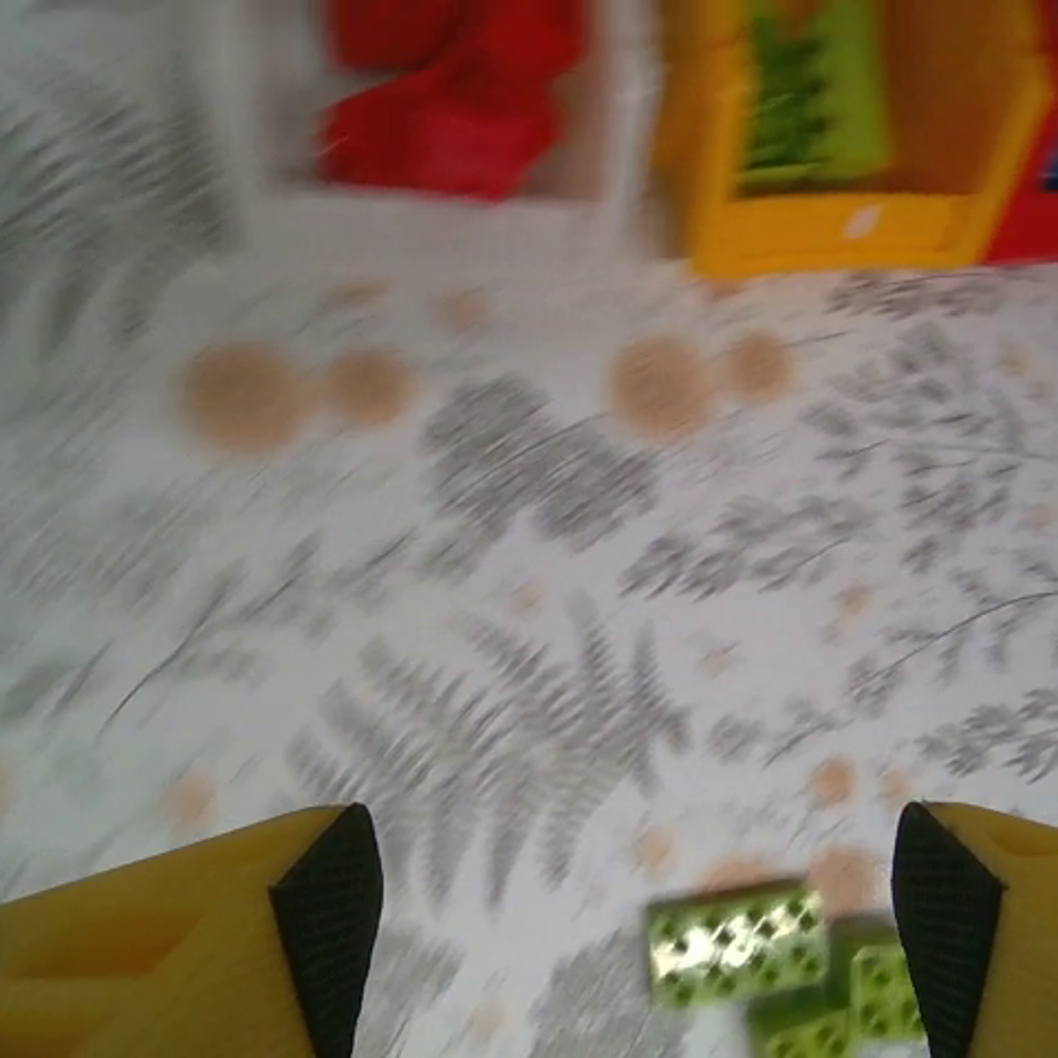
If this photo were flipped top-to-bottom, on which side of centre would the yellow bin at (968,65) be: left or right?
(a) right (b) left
(a)

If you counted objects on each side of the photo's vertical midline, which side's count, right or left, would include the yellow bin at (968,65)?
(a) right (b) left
(a)

